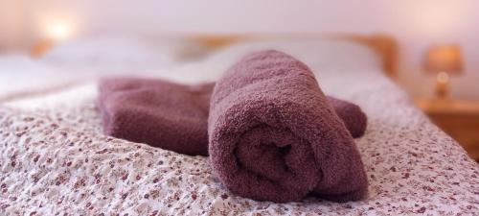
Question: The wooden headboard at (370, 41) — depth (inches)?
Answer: Around 126.5 in.

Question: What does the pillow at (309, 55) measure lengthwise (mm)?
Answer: 708 mm end to end.

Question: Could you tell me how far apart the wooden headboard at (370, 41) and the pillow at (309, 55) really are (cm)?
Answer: That's roughly 46.0 cm.

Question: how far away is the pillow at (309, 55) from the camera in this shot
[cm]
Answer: 288.6 cm, roughly.

